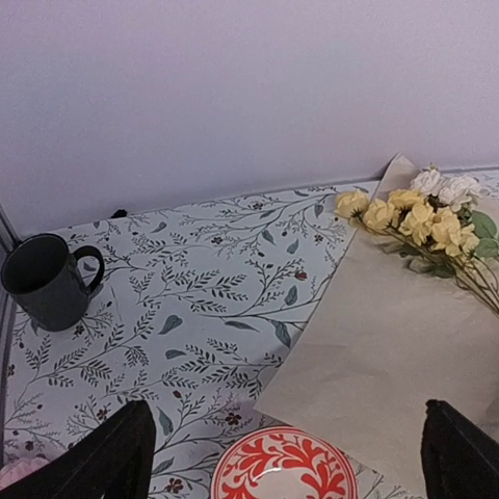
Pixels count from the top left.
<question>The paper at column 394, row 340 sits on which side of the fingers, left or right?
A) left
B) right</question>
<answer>B) right</answer>
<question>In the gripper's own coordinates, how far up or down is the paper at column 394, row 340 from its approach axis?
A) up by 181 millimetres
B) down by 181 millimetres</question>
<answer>B) down by 181 millimetres</answer>
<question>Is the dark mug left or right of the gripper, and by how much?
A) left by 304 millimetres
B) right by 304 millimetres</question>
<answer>A) left by 304 millimetres</answer>
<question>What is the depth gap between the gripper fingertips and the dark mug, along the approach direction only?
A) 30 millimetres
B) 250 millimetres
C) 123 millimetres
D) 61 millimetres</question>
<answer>B) 250 millimetres</answer>
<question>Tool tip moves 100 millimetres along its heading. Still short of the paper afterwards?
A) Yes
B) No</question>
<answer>A) Yes</answer>
